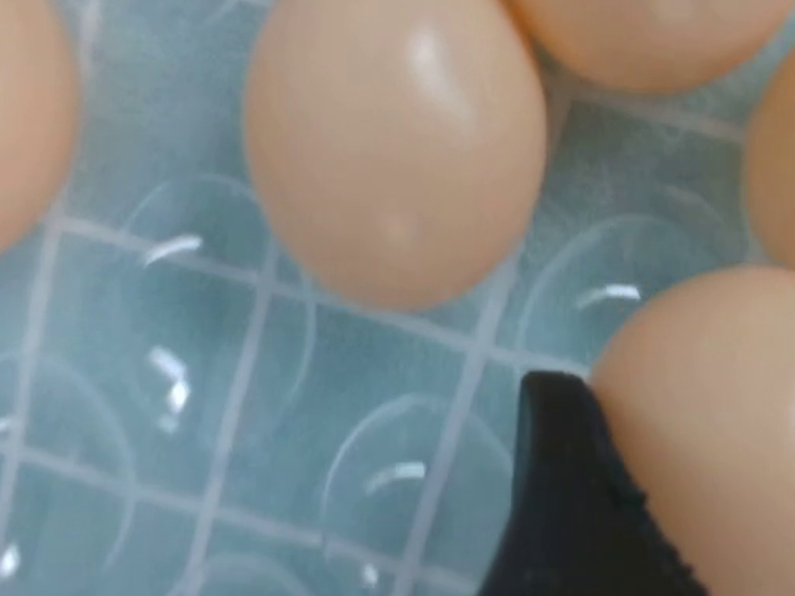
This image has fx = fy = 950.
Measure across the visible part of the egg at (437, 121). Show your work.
True span ≈ 4.0 cm
Edges: (245, 121), (545, 121)
Span in pixels = 545 - 245 = 300 px
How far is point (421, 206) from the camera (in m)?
0.12
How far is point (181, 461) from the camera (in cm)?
18.0
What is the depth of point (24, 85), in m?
0.13
